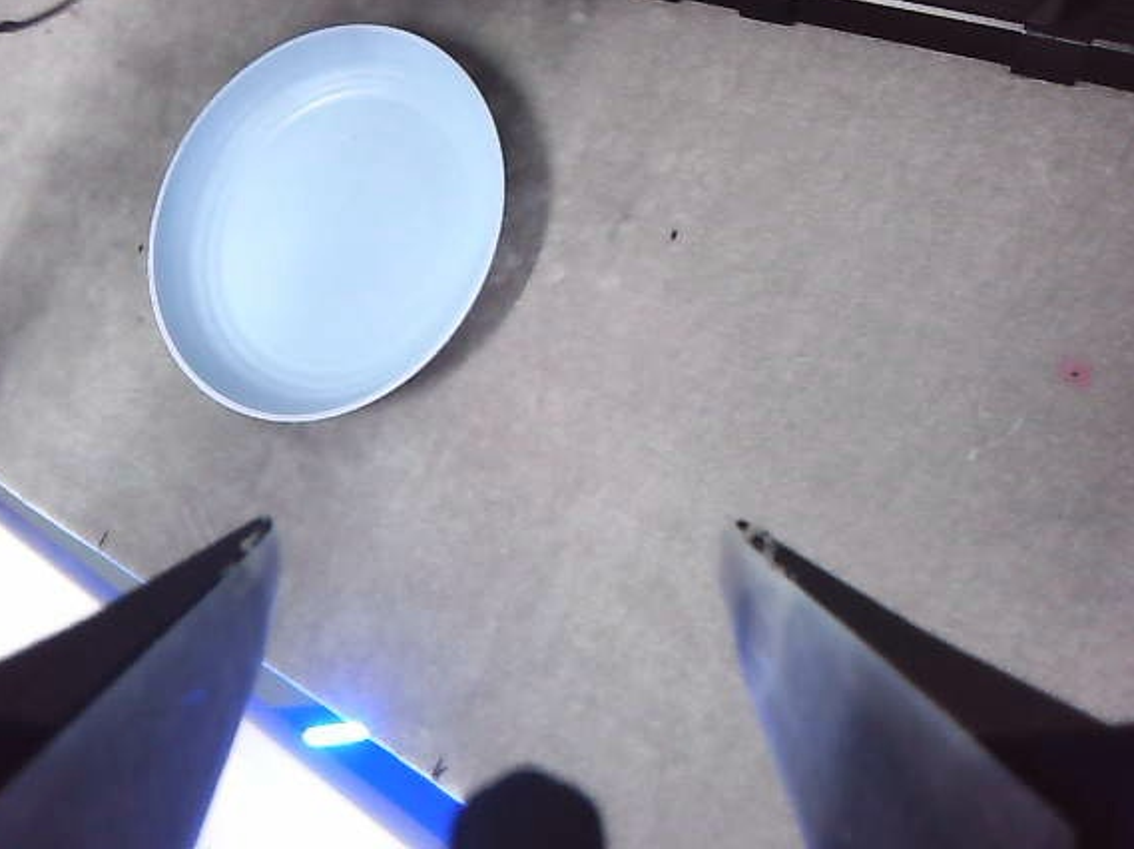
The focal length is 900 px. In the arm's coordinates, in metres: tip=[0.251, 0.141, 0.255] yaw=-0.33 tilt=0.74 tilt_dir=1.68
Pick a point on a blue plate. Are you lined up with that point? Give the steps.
Blue plate: pixel (325, 230)
Going straight down, the gripper lands at: (733, 598)
Gap right in the picture ≈ -0.192 m
Gap up in the picture ≈ 0.182 m
Picture right, in the arm's axes = (cos(yaw), sin(yaw)) = (cos(-0.33), sin(-0.33)) = (0.946, -0.324)
Picture up, in the arm's axes = (-sin(yaw), cos(yaw)) = (0.324, 0.946)
Move = gap right · picture right + gap up · picture up = -0.192 · (0.946, -0.324) + 0.182 · (0.324, 0.946) = (-0.123, 0.234) m
Target = tip + move = (0.251, 0.141) + (-0.123, 0.234) = (0.128, 0.375) m
Distance to move = √((-0.123)² + 0.234²) = 0.264 m
Lined up (within 0.02 m)? 0.264 ≥ 0.02, so no
